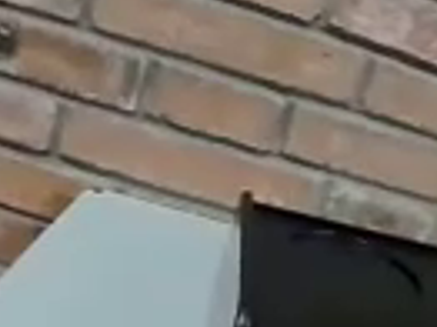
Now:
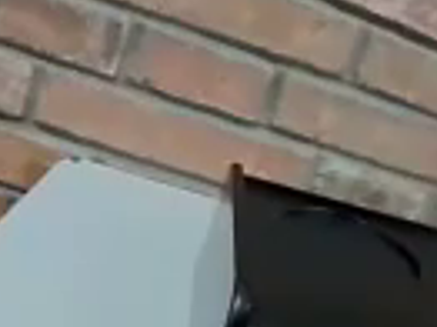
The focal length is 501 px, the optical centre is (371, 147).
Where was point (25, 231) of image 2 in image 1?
[47, 260]
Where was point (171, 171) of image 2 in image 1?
[187, 199]
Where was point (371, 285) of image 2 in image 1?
[373, 302]
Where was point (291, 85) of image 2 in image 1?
[301, 114]
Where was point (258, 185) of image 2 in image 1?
[268, 210]
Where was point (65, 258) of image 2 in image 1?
[89, 283]
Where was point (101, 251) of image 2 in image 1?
[123, 277]
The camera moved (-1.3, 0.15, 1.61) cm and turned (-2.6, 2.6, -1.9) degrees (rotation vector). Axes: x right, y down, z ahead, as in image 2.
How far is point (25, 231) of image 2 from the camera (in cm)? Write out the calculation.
Same point in image 1: (47, 260)
Lens distortion: too large to triangulate
Estimated depth ≈ 27.0 cm
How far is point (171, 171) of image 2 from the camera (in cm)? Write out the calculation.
Same point in image 1: (187, 199)
Lens distortion: too large to triangulate
Estimated depth ≈ 40.4 cm
